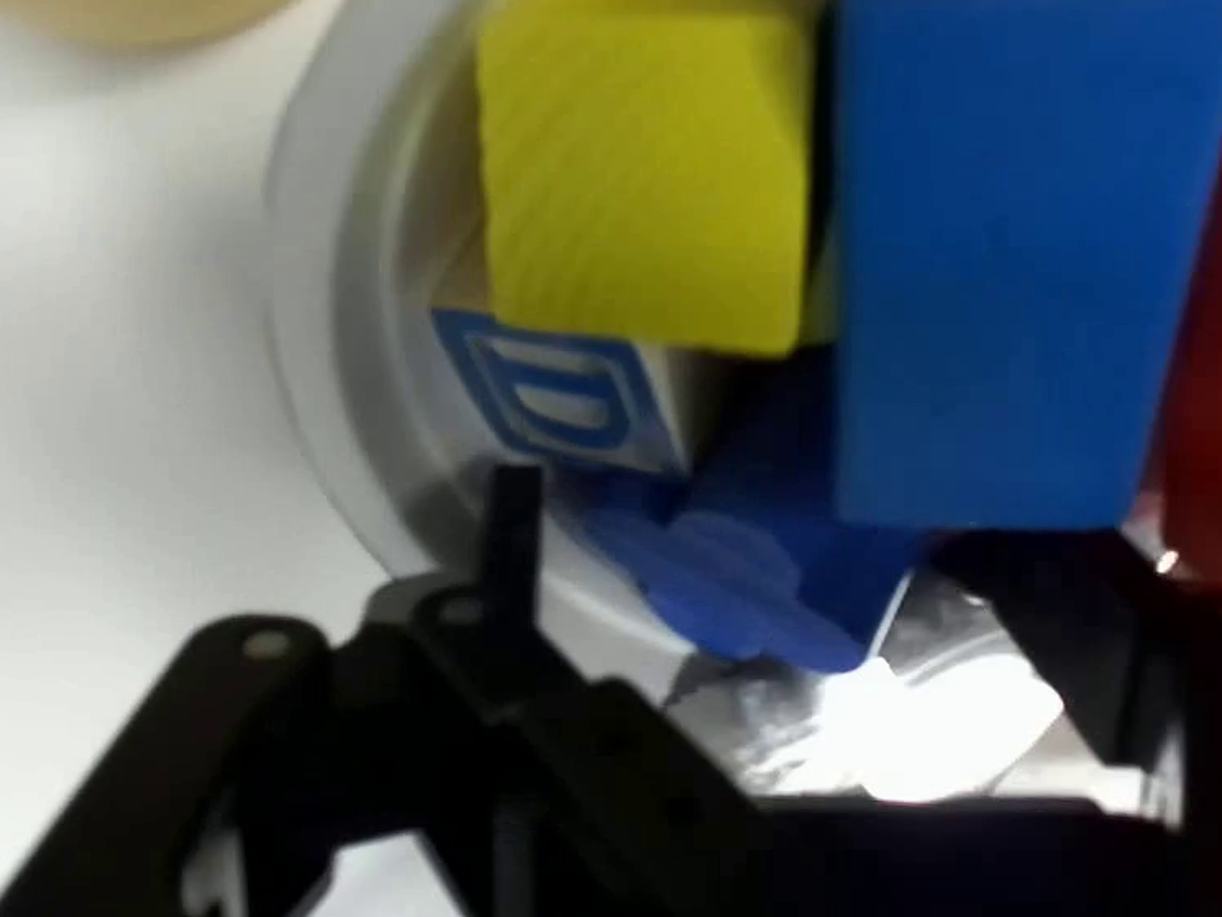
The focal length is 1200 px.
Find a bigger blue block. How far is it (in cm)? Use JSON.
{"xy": [1029, 210], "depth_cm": 10.1}
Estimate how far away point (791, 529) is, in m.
0.139
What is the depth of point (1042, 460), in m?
0.117
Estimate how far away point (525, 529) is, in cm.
14.1
